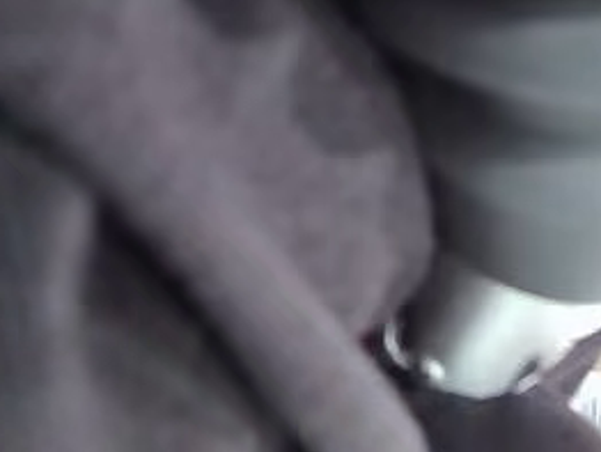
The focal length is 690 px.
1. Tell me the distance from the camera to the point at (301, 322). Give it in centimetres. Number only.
7.0
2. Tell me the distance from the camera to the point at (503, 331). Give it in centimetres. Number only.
11.5
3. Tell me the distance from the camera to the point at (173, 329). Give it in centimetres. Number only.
6.4
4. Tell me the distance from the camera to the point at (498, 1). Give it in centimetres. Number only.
7.0
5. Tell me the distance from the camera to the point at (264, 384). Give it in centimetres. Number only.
7.0
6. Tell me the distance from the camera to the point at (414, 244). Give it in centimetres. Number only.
9.0
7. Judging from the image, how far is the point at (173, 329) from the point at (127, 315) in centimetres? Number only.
0.5
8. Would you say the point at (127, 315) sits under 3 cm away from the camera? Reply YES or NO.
NO
